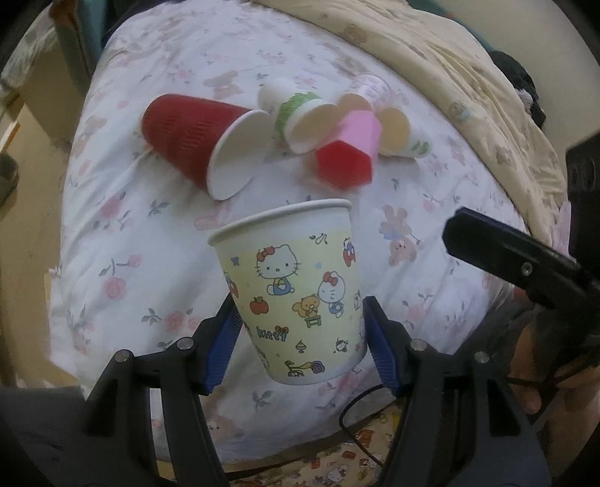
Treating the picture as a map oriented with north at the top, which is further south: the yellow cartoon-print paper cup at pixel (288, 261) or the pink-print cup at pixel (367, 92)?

The yellow cartoon-print paper cup

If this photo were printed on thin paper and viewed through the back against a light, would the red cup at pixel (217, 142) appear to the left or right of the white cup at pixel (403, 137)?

Right

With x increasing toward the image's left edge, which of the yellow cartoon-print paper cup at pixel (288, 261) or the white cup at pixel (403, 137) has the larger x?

The yellow cartoon-print paper cup

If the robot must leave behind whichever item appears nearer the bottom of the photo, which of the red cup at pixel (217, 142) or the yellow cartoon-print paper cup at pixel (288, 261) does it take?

The red cup

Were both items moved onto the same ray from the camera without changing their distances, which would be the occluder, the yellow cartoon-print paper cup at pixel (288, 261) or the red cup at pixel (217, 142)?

The yellow cartoon-print paper cup

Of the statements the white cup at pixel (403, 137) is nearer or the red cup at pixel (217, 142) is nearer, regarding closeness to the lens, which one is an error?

The white cup is nearer

